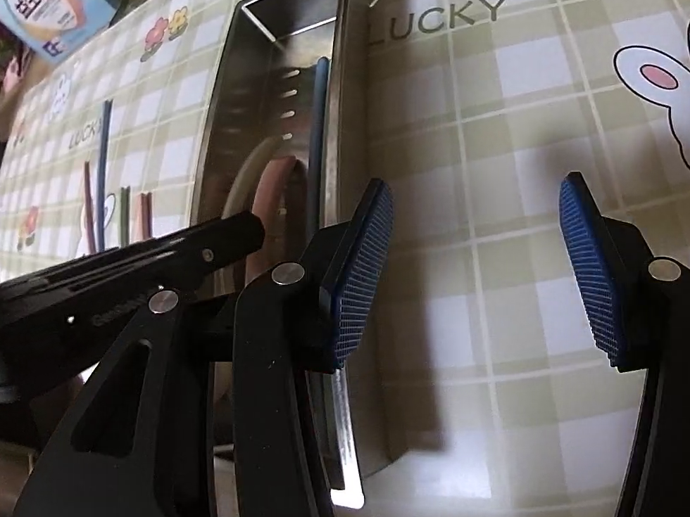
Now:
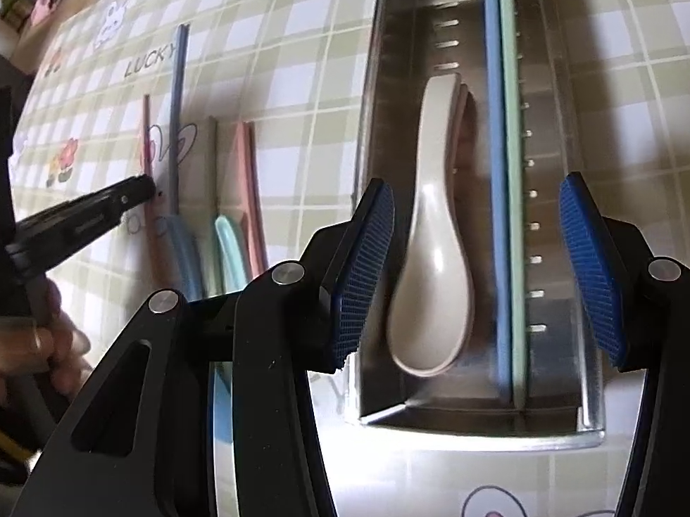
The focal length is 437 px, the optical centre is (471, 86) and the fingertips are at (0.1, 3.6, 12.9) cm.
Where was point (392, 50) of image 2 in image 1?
[241, 123]
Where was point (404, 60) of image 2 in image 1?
[254, 131]
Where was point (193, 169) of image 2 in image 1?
[113, 235]
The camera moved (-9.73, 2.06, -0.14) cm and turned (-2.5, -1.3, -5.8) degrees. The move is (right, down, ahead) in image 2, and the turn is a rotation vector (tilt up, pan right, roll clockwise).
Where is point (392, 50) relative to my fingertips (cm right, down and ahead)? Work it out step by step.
Match in image 1: (241, 123)
Lens distortion: too large to triangulate
Estimated depth ≈ 23.3 cm
Right of the camera = (x - centre x) × depth / focal length = (392 - 471) × 23.3 / 437 = -4.2 cm
Down from the camera = (y - centre y) × depth / focal length = (50 - 86) × 23.3 / 437 = -1.9 cm
Offset = (right, down, depth) - fingertips = (-4.2, -1.9, 23.3) - (0.1, 3.6, 12.9) = (-4.3, -5.5, 10.4) cm
Would the fingertips close on that exact spot? no
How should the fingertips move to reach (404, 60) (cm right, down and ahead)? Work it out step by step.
Match in image 1: (254, 131)
Lens distortion: too large to triangulate
Estimated depth ≈ 24.7 cm
Right of the camera = (x - centre x) × depth / focal length = (404 - 471) × 24.7 / 437 = -3.8 cm
Down from the camera = (y - centre y) × depth / focal length = (60 - 86) × 24.7 / 437 = -1.5 cm
Offset = (right, down, depth) - fingertips = (-3.8, -1.5, 24.7) - (0.1, 3.6, 12.9) = (-3.9, -5.1, 11.8) cm
Would the fingertips close on that exact spot? no
